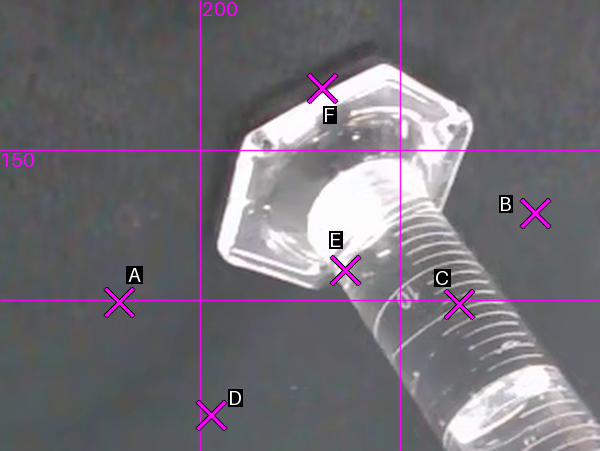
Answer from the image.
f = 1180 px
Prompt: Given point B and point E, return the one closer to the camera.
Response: point E

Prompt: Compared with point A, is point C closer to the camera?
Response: yes

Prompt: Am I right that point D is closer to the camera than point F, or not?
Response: no

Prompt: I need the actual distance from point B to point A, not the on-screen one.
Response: 4.5 inches

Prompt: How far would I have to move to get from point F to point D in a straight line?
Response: 4.1 inches

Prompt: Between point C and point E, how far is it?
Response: 1.2 inches

